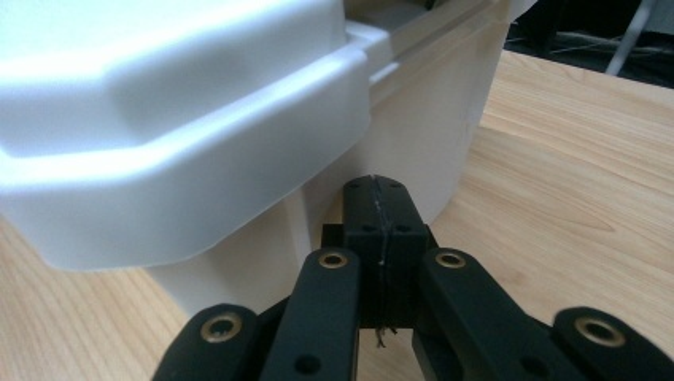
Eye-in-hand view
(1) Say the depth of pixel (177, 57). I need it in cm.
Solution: 5.0 cm.
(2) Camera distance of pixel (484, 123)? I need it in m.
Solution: Around 0.267 m.
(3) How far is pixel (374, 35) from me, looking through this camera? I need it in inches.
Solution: Roughly 3.2 in from the viewpoint.
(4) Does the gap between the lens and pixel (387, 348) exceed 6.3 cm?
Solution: Yep.
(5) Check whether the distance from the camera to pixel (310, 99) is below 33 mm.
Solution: Nope.
